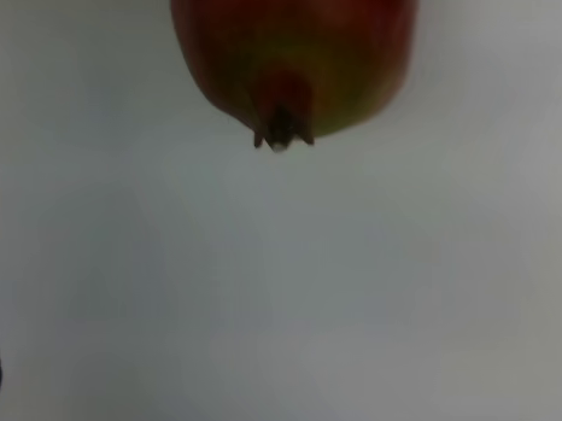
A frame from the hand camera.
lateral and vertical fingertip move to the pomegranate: Right: 0.3 inches and up: 1.6 inches
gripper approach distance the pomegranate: 3.0 inches
